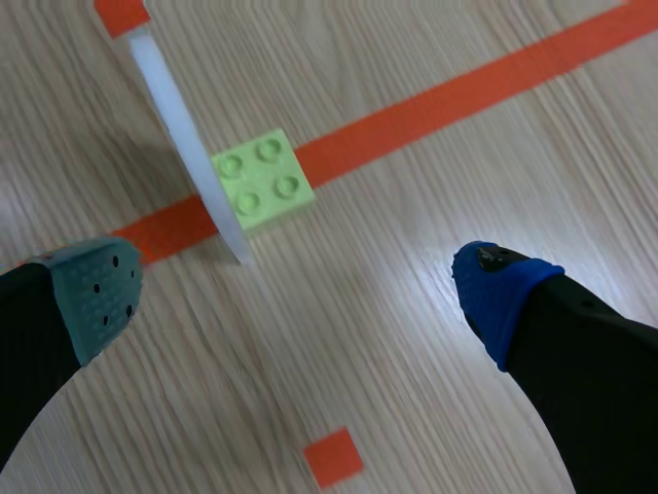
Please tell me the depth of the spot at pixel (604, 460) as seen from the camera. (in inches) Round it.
Looks like 3in.

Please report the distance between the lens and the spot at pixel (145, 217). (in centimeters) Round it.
It's 17cm away.

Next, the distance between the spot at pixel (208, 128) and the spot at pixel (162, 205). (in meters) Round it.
Estimated: 0.04m.

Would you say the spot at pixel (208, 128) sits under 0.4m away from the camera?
Yes.

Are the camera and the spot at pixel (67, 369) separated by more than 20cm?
No.

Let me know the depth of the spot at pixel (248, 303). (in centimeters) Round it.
Somewhere near 17cm.

